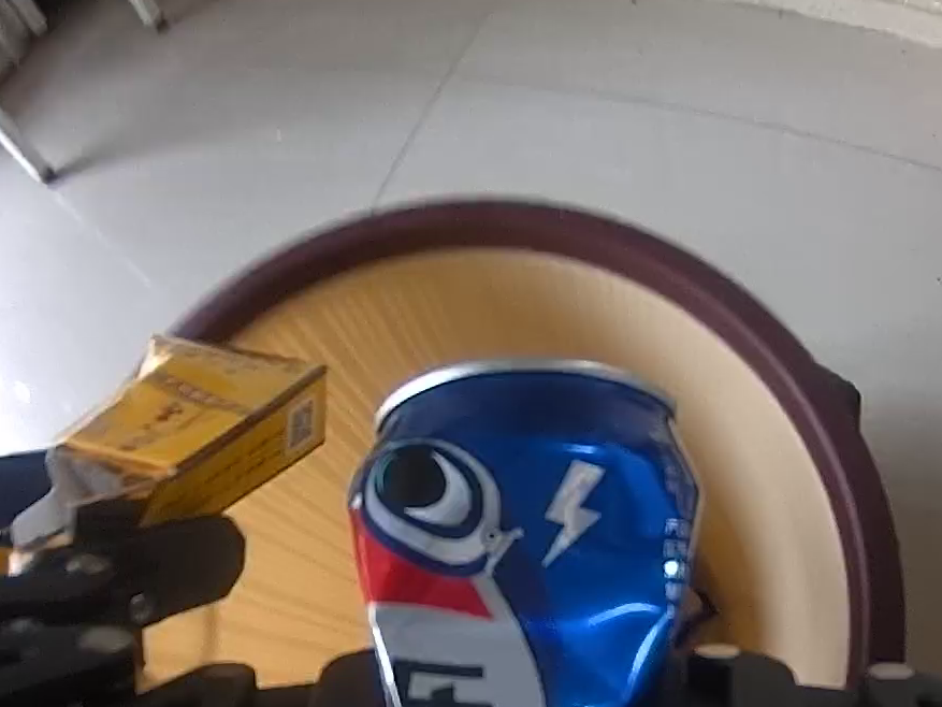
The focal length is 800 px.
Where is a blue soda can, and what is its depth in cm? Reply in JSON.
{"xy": [524, 507], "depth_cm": 9.9}
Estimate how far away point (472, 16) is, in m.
1.027
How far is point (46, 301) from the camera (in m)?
0.955
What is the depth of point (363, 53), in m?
1.030
